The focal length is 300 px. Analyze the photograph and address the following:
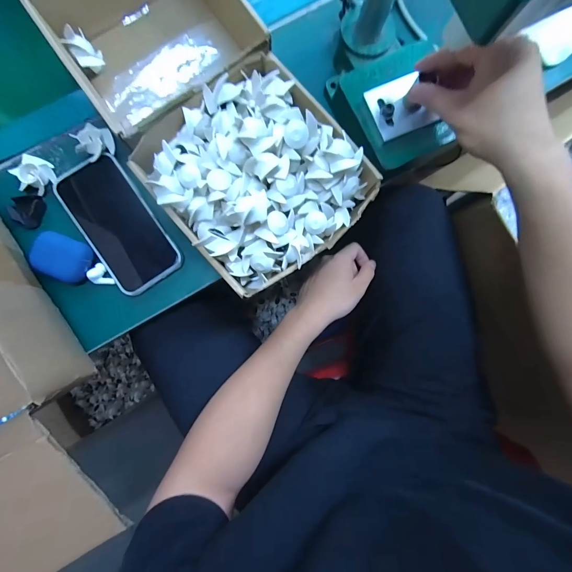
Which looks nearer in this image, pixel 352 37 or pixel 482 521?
pixel 482 521

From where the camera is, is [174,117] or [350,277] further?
[350,277]

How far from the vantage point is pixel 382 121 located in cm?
33.6

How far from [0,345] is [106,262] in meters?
0.14

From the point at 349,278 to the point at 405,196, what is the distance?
151mm

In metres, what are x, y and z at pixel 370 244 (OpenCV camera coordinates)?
(0.128, -0.062, 0.445)

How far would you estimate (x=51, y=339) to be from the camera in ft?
1.00

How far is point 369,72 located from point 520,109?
177 mm

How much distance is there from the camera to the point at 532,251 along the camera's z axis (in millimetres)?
300

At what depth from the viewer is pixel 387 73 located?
0.35 m

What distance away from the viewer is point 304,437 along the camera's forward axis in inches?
15.99

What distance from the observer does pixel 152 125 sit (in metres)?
0.31

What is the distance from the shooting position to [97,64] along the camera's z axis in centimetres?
37.2

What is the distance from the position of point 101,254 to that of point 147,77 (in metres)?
0.24

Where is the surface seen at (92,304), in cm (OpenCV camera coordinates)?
(-23.7, 2.3, 36.2)

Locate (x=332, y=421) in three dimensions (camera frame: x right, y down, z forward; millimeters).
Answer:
(68, 198, 432)

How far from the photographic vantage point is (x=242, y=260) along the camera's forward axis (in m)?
0.32

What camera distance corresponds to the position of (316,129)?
29.7 centimetres

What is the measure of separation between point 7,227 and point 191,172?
0.24 metres

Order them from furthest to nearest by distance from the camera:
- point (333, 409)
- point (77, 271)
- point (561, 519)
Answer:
1. point (333, 409)
2. point (77, 271)
3. point (561, 519)

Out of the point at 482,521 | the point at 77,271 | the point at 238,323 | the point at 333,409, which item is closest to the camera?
the point at 482,521

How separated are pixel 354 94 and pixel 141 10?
0.32 metres

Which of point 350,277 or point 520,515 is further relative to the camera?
point 350,277
